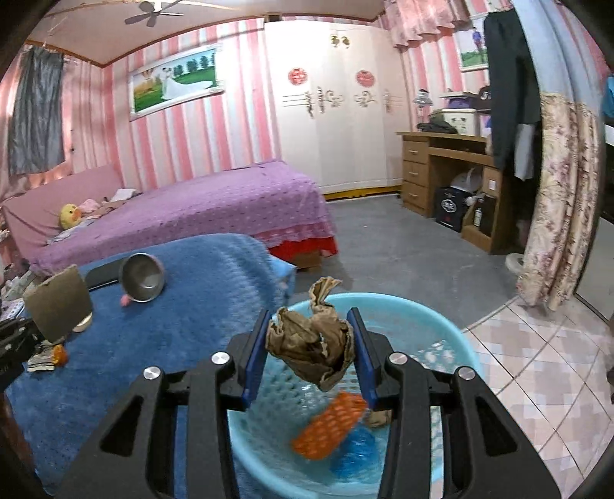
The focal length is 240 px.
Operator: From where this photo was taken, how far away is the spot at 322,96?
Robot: 202.3 cm.
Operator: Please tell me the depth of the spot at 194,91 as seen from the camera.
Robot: 214.5 cm.
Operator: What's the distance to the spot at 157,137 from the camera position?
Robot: 226.6 cm.
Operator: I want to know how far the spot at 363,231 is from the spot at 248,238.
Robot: 128.2 cm.
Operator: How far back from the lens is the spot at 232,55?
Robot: 203.7 cm.
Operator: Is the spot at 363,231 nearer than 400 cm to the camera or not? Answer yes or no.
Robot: Yes.
